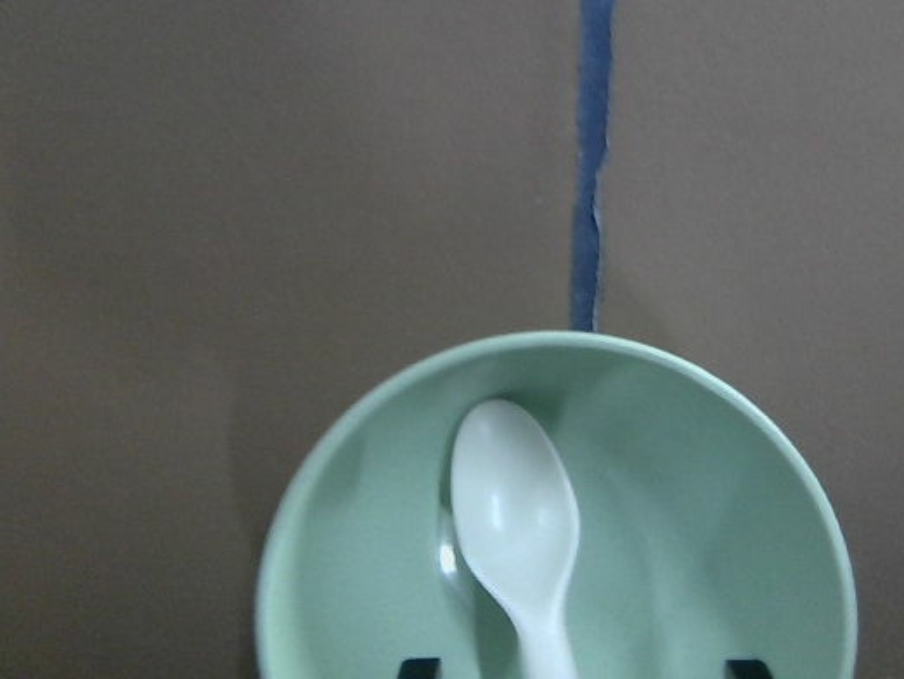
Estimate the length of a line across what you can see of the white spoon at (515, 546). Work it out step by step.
True size ~ 5.6 cm
Endpoints: (515, 406), (515, 627)
Size in pixels = 627 - 406 = 221 px
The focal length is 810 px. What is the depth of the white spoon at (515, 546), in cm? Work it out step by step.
Depth = focal length * true size / size in pixels = 810 * 5.6 / 221 = 20.5 cm
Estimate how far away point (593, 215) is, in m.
0.23
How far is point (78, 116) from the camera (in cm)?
22.6
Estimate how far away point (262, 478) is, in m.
0.23
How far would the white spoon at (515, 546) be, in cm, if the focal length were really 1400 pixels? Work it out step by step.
Depth = focal length * true size / size in pixels = 1400 * 5.6 / 221 = 35.5 cm
